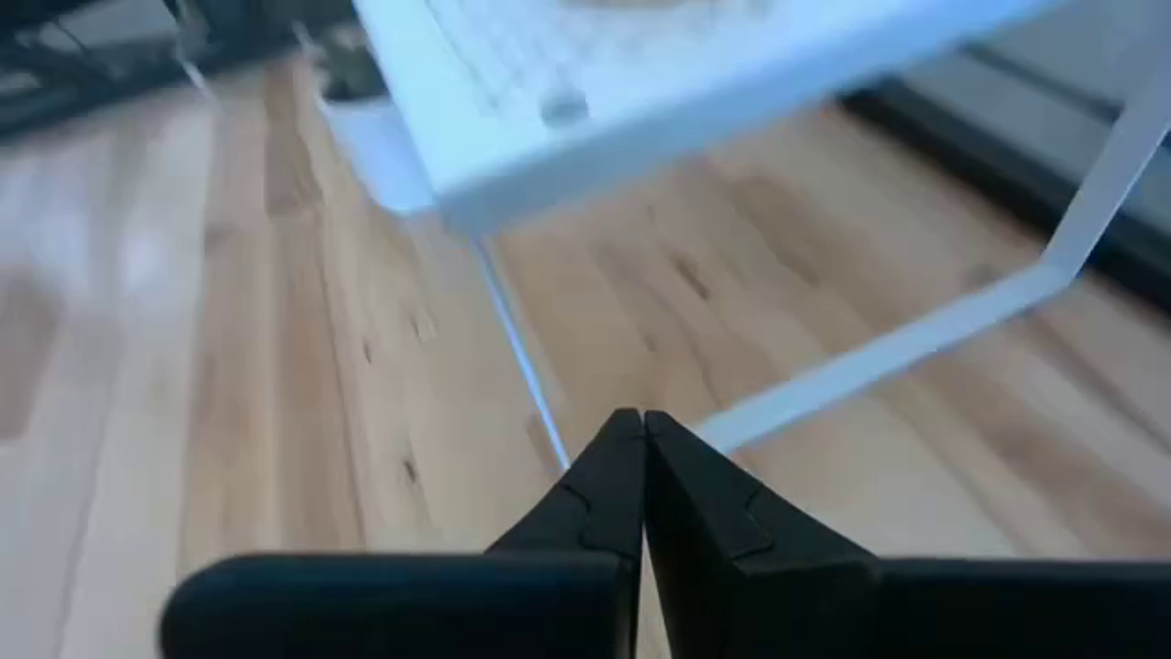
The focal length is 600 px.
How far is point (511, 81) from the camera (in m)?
0.130
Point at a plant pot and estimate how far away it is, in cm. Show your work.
Position in the image: (368, 127)
Endpoints: (355, 100), (408, 215)
Apparent size = sqrt((408 - 355)^2 + (215 - 100)^2) = 127 px
Physical size: about 7.3 cm
Depth = focal length * physical size / apparent size = 600 * 7.3 / 127 = 34.5 cm
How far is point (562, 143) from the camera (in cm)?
11.2
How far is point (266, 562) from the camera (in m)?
0.034
